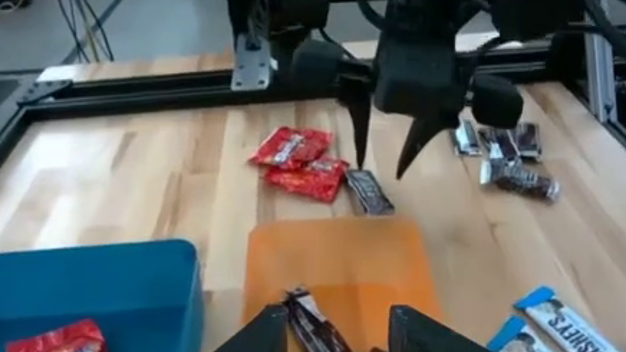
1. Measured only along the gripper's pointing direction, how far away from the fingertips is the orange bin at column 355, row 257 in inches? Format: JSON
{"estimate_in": 10}
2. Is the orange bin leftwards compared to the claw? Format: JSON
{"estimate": false}
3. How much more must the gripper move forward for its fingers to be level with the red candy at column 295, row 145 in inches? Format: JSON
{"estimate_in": 17}
